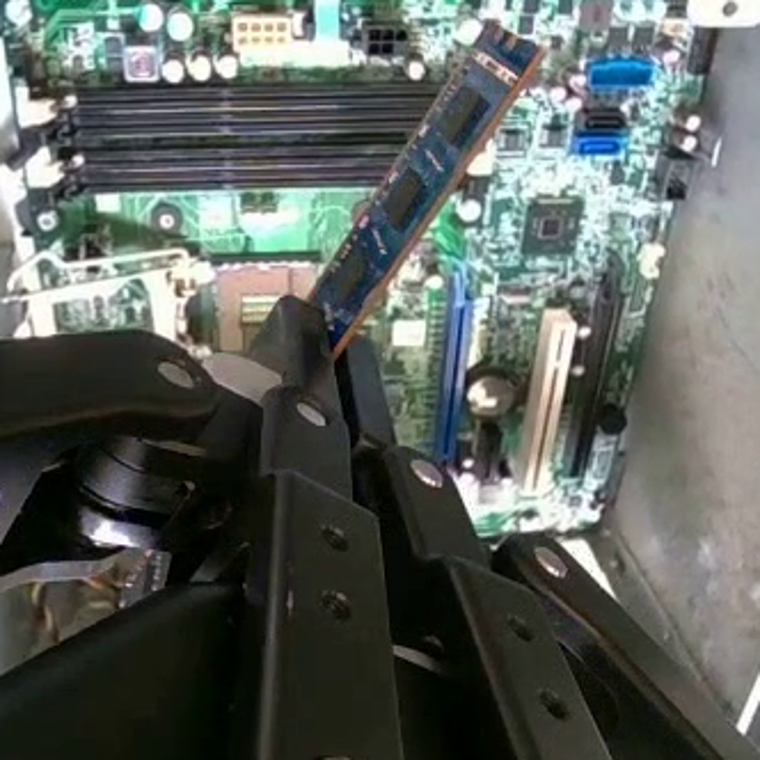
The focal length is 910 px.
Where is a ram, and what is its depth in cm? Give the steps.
Position in the image: (429, 184)
Edges: (325, 309), (519, 39)
Apparent span = sqrt((519 - 325)^2 + (309 - 39)^2) = 332 px
Physical span ≈ 5.1 cm
Distance = focal length * physical span / apparent span = 910 * 5.1 / 332 = 14.0 cm
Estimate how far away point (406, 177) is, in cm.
15.0
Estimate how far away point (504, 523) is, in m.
0.427
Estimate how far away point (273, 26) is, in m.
0.294
